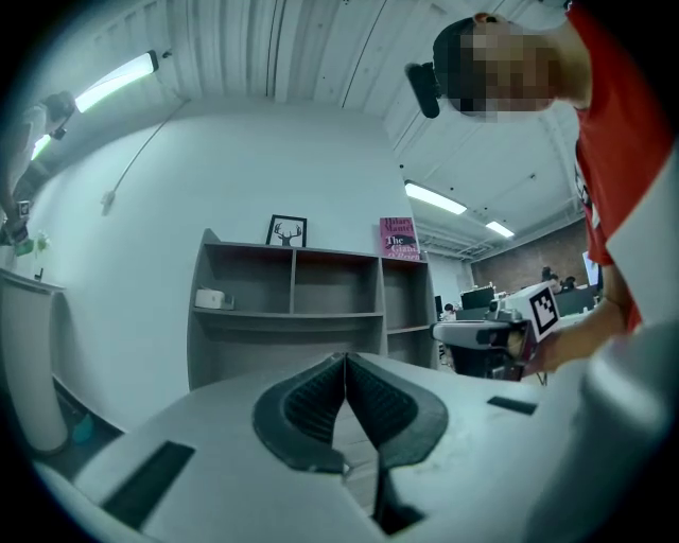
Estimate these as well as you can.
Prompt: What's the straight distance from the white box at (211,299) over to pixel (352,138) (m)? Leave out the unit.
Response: 1.319

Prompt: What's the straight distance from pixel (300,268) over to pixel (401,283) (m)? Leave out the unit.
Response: 0.471

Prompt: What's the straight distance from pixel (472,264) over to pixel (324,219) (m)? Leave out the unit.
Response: 5.907

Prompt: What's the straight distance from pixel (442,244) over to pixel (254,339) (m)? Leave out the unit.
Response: 4.689

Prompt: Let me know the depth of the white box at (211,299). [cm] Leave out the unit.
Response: 39.5

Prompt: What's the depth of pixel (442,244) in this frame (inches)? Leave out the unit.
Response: 153.7

